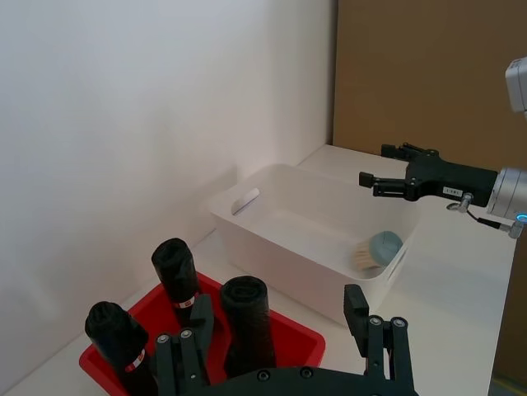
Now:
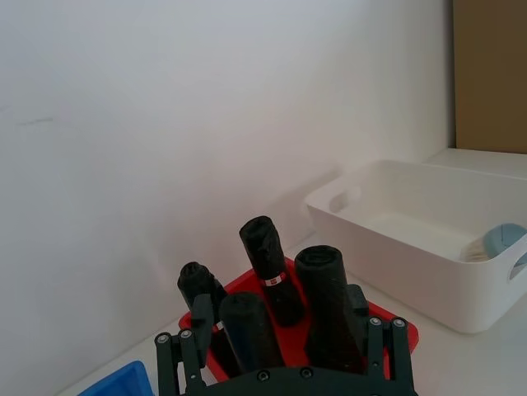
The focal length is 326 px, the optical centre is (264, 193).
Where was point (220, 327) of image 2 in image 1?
[136, 364]
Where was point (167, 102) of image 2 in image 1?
[49, 102]
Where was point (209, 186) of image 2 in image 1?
[103, 196]
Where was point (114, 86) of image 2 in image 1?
out of view
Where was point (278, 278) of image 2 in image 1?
[192, 299]
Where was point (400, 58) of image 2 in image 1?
[294, 62]
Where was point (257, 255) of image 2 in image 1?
[173, 282]
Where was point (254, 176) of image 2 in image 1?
[153, 181]
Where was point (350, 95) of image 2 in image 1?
[250, 95]
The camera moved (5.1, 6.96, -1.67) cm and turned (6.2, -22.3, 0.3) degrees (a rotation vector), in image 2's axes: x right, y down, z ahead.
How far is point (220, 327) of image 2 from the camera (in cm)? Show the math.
In image 1: (136, 364)
Lens distortion: small
Without the rotation = (136, 364) rotated by (-6.2, 22.3, -0.3) degrees = (266, 398)
Disparity in y = 398 - 327 = 71 px
Pixels from centre = 398 - 193 = 205 px
Depth = (focal length · move down - pixels from centre · move ahead) / disparity = (326 · 6.96 - 205 · (-1.67)) / 71 = (2268.96 - (-342.35)) / 71 = 2611.31 / 71 = 36.8 cm
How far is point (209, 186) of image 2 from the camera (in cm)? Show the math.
In image 1: (103, 196)
Lens distortion: small
Without the rotation = (103, 196) rotated by (-6.2, 22.3, -0.3) degrees = (241, 230)
Disparity in y = 230 - 186 = 44 px
Pixels from centre = 230 - 193 = 37 px
Depth = (focal length · move down - pixels from centre · move ahead) / disparity = (326 · 6.96 - 37 · (-1.67)) / 44 = (2268.96 - (-61.79)) / 44 = 2330.75 / 44 = 53.0 cm
